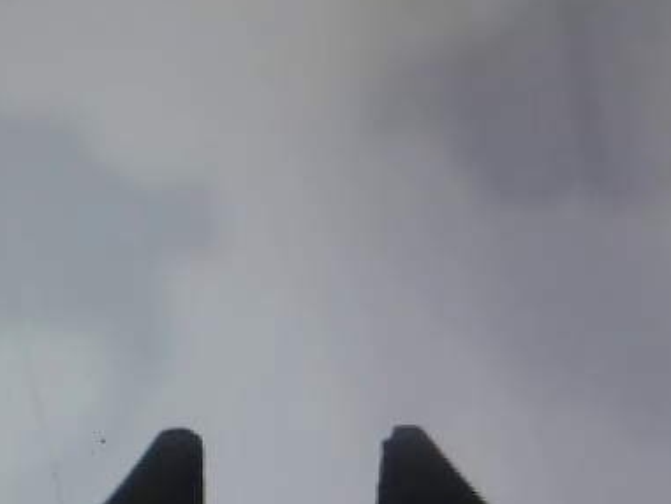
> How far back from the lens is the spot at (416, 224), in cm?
Approx. 27.6 cm
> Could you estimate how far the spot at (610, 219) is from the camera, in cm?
Approx. 28.4 cm
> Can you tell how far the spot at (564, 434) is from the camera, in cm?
Approx. 28.1 cm
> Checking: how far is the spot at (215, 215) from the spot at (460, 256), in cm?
Approx. 7.8 cm
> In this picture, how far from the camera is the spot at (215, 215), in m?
Approx. 0.268 m
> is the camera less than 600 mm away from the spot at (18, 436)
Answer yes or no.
Yes
